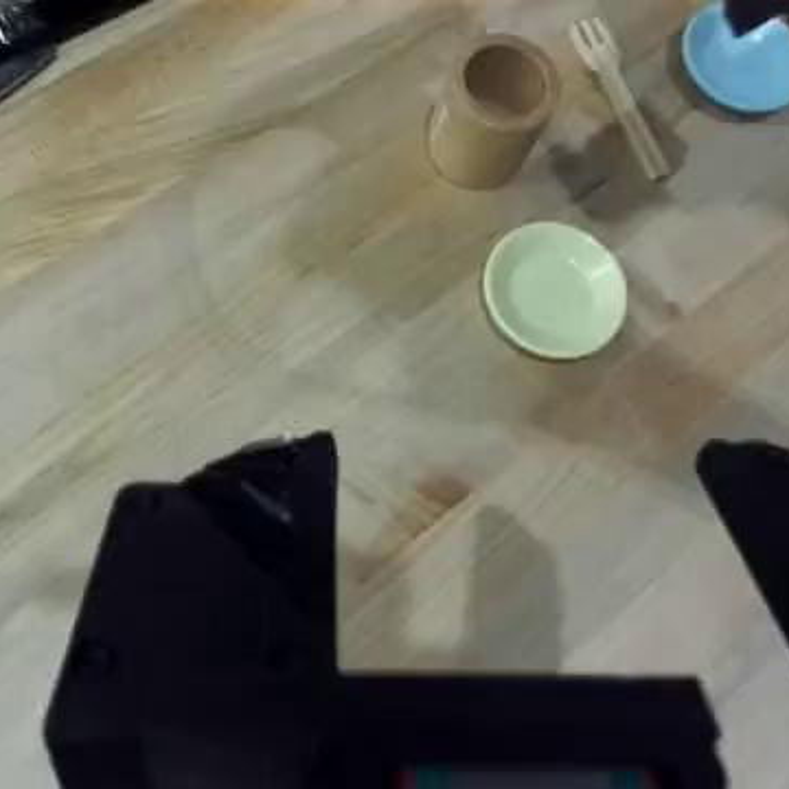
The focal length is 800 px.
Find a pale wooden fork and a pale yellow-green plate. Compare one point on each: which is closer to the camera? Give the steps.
Pale wooden fork: at (592, 36), depth ≈ 48.7 cm
Pale yellow-green plate: at (553, 275), depth ≈ 43.9 cm
Comparison: 43.9 < 48.7
Closer: pale yellow-green plate
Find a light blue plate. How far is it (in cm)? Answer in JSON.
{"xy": [744, 69], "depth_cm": 49.2}
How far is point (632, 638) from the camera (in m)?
0.39
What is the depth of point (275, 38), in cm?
46.6
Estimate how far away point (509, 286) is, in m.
0.43
